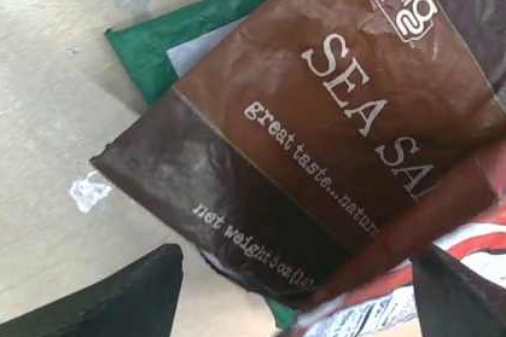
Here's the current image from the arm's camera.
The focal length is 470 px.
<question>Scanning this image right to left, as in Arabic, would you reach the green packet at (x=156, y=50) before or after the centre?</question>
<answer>after</answer>
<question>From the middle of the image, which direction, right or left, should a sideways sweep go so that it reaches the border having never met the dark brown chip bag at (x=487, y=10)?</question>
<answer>left</answer>
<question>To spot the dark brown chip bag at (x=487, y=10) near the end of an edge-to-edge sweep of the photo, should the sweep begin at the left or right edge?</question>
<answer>left</answer>
